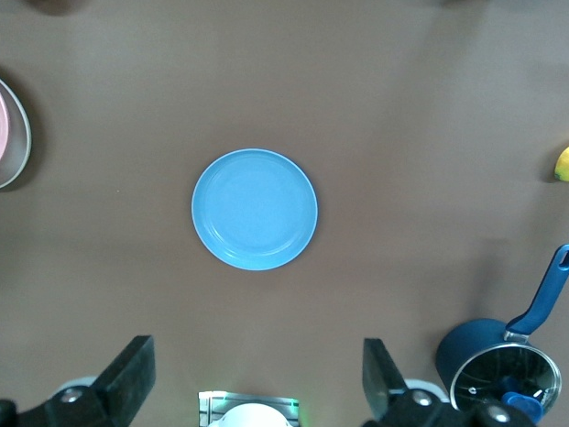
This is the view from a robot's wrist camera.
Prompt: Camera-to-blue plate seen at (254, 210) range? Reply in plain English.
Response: About 57.8 centimetres from the camera.

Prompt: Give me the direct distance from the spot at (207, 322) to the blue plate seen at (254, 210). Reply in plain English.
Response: 23.0 centimetres

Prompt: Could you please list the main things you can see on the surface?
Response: A plate, a pot, a rounded dish and a yellow object.

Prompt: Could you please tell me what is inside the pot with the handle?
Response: A blue object is in the pot.

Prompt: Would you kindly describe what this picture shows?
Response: A gripper's dark fingers reach over a brownish-grey surface with a blue plate in the middle, a blue pot at the lower right, and a dish and a yellow object partly in view at the edges.

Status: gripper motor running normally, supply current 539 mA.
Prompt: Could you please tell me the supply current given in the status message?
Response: The supply current is 539 mA.

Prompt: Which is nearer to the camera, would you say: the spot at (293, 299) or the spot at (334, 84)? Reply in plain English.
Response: the spot at (334, 84)

